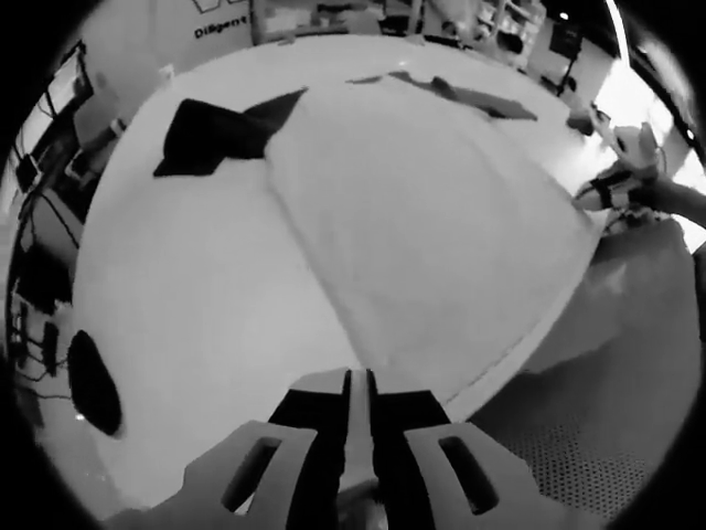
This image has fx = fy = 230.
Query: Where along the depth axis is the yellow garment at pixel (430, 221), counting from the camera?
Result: 183 millimetres
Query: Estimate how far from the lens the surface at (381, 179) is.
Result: 198 millimetres
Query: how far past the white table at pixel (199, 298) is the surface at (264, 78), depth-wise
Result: 186 millimetres
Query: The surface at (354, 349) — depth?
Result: 138 millimetres
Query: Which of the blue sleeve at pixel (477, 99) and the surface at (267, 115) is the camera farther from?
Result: the blue sleeve at pixel (477, 99)
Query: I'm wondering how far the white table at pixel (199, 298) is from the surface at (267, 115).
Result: 227 millimetres
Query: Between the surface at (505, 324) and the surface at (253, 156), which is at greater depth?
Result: the surface at (253, 156)
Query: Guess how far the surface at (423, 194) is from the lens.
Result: 195 millimetres
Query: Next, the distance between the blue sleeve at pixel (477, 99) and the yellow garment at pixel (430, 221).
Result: 396 millimetres
